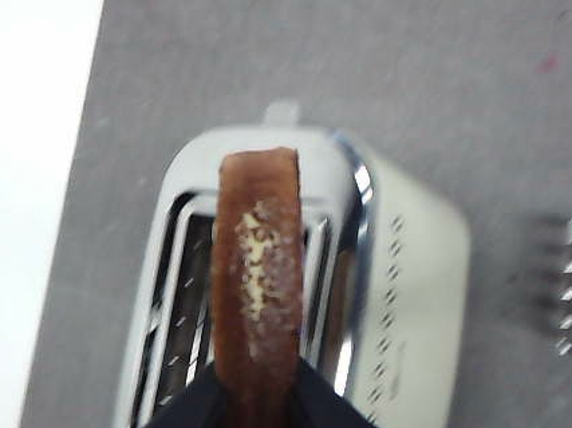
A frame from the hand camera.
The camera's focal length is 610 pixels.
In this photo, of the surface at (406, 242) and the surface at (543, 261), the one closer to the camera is the surface at (406, 242).
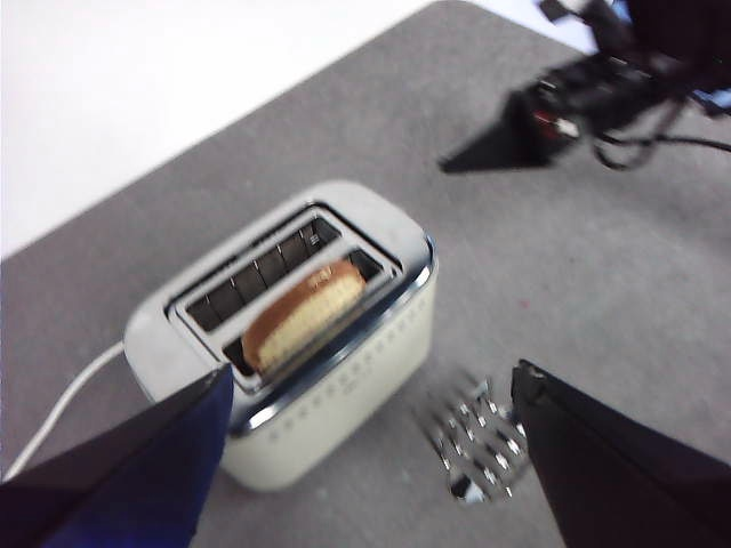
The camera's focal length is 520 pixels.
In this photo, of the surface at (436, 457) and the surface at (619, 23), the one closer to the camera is the surface at (619, 23).
